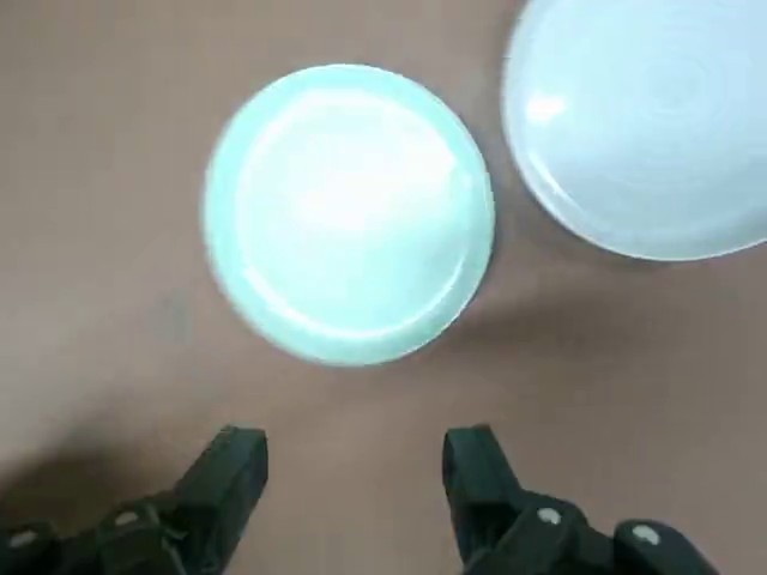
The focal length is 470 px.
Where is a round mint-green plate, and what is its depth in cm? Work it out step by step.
Position in the image: (348, 216)
Opposite edges: (348, 65), (348, 364)
Size in the image = 364 - 65 = 299 px
Real size ≈ 18.8 cm
Distance = focal length × real size / size in the image = 470 × 18.8 / 299 = 29.6 cm
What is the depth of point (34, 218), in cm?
35.5
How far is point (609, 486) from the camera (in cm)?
30.6
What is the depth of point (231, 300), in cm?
33.2
